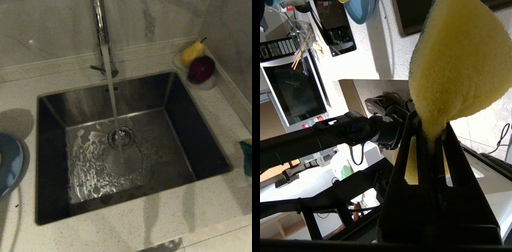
[request] Can you tell how far point 323,50 is from the camera in cm? Digits only.
[reply] 114.6
[request] Give the 3D distance separating point 509,214 and point 323,50. Report lengths in cm. Digits only.
[reply] 106.1
[request] From point 316,54, how far is point 300,95 in cm? Digits only.
[reply] 27.4
[request] How far is point 509,214 from me, looking through this camera in cm? Digits only.
[reply] 41.4
[request] Which is the more distant of point 372,126 and point 316,54?
[reply] point 316,54
[request] Guess how far point 329,203 is from the lens. Report lengths in cm. Digits only.
[reply] 34.1
